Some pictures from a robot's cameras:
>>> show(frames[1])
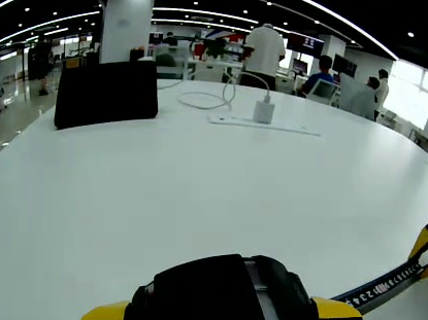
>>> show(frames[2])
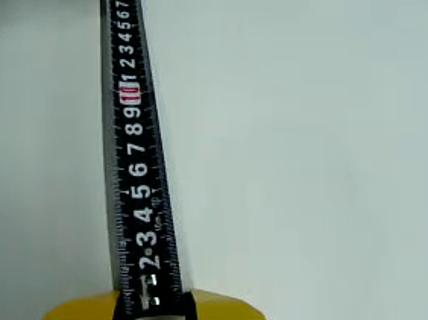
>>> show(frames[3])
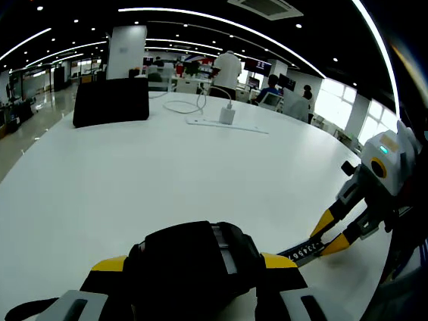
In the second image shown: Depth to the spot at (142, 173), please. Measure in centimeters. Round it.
13 centimetres.
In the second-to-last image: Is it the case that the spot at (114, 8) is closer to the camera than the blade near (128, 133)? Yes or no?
No.
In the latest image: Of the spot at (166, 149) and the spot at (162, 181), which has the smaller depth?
The spot at (162, 181).
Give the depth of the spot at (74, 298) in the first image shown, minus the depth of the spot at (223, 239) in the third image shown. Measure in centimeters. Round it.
5 centimetres.
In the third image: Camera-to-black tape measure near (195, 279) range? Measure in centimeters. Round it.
5 centimetres.
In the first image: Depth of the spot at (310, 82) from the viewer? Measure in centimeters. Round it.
287 centimetres.
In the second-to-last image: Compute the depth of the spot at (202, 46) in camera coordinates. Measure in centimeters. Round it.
18 centimetres.
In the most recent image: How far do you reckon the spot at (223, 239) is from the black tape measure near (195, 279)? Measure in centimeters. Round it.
2 centimetres.
